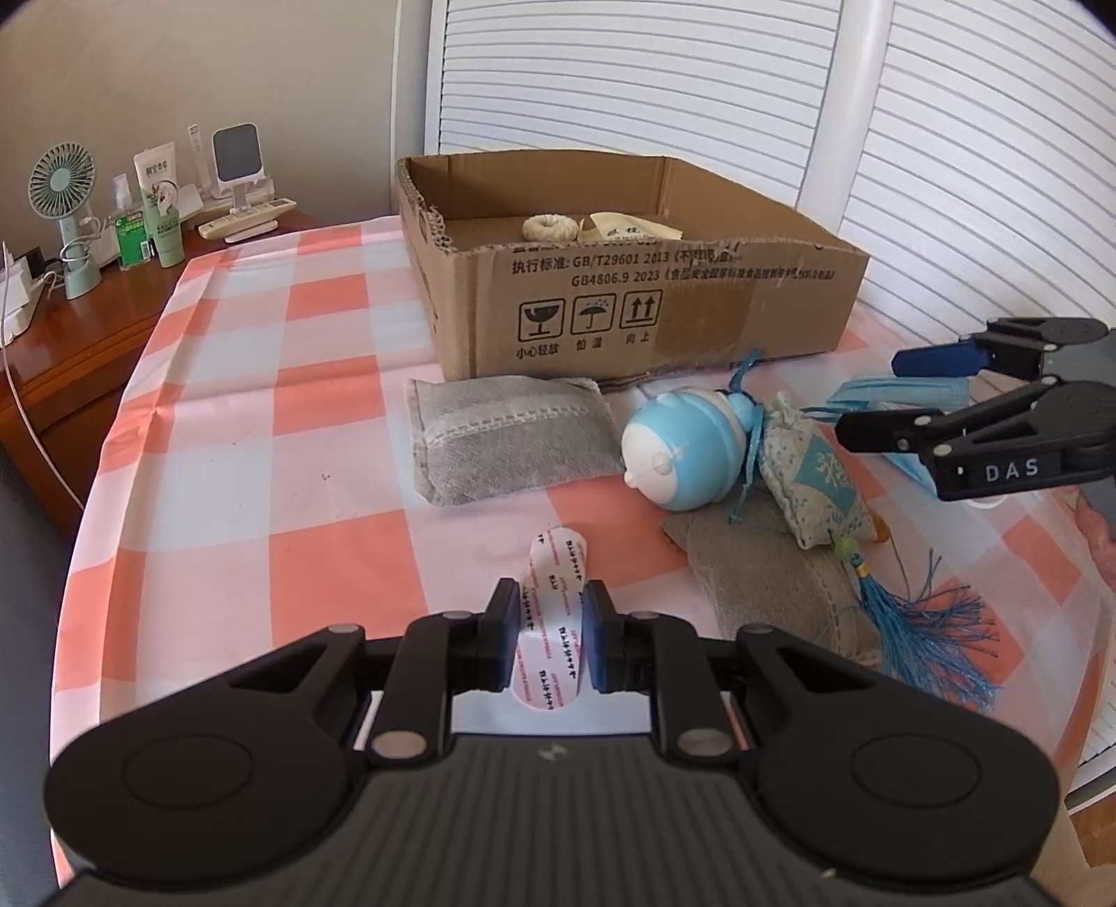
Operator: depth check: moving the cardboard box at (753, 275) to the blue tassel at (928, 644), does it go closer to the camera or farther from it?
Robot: Closer.
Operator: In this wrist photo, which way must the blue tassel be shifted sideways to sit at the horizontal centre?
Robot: Left.
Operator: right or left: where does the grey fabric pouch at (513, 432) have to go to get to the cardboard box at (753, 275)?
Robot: Right.
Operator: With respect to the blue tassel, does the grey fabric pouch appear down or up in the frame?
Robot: Up.
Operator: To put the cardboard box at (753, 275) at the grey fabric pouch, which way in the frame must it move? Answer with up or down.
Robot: Down.
